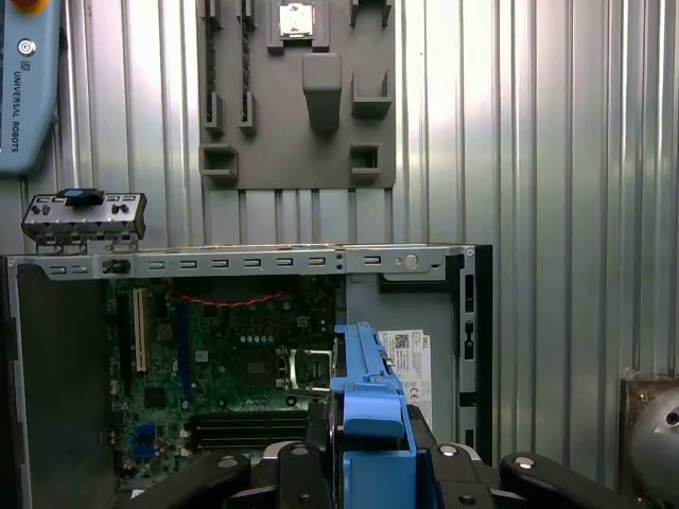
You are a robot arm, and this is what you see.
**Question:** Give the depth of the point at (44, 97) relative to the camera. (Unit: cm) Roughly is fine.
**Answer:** 42cm

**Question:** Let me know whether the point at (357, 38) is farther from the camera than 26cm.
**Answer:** yep

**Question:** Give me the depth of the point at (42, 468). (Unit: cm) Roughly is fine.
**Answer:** 32cm

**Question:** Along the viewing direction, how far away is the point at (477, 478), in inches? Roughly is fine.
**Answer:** 4in

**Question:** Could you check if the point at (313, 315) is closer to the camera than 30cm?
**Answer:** nope

